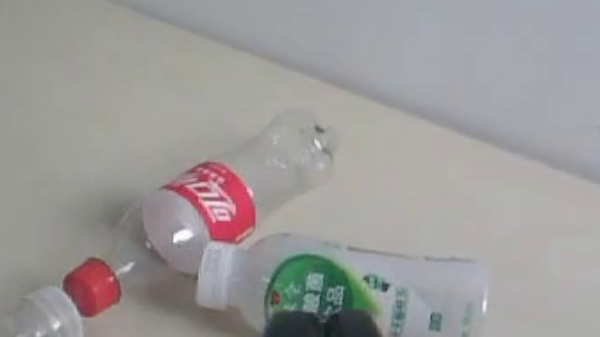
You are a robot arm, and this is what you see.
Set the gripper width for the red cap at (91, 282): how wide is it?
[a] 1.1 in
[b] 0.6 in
a
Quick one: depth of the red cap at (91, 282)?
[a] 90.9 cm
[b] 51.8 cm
b
